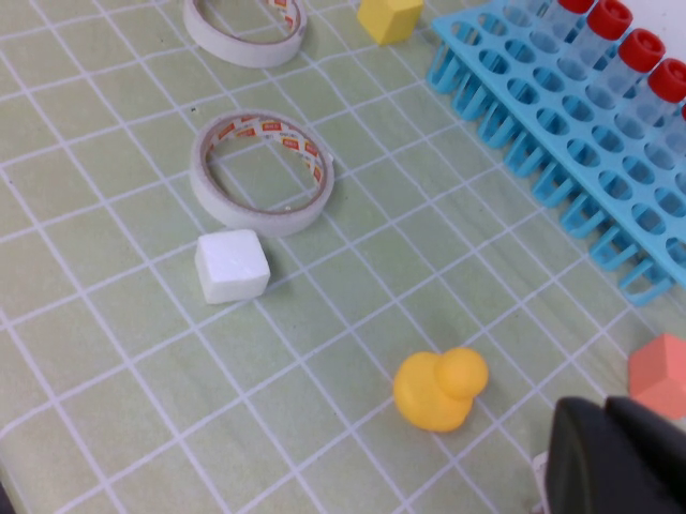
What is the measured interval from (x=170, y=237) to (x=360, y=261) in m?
0.12

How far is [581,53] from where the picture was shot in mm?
519

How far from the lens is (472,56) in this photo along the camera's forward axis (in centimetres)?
50.2

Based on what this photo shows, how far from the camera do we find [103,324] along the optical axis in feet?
1.17

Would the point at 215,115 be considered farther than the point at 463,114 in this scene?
No

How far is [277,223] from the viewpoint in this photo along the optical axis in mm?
410

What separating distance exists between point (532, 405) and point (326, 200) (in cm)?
18.6

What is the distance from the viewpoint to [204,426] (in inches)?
13.46

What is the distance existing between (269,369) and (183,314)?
0.193ft

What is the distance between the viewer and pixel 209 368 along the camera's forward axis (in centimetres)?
35.9

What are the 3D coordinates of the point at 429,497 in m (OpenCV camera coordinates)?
(0.052, 0.128, 0.359)

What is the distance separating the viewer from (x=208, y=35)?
47.9 centimetres

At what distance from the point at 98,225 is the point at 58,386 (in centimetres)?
10.1

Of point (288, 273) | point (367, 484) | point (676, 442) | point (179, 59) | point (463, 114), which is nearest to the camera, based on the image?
point (676, 442)

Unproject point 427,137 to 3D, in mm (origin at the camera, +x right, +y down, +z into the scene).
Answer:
(73, -101, 514)

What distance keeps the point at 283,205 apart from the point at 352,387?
5.20 inches

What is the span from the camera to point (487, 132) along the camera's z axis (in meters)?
0.53

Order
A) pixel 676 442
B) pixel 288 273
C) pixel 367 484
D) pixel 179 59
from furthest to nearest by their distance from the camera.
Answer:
pixel 179 59
pixel 288 273
pixel 367 484
pixel 676 442

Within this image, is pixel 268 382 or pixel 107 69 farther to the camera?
pixel 107 69

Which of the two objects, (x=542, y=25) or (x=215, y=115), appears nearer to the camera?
(x=215, y=115)

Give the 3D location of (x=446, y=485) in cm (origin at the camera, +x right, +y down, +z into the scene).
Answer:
(6.3, 12.4, 36.5)

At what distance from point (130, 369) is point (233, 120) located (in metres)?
0.18

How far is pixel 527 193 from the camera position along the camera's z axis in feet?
1.69
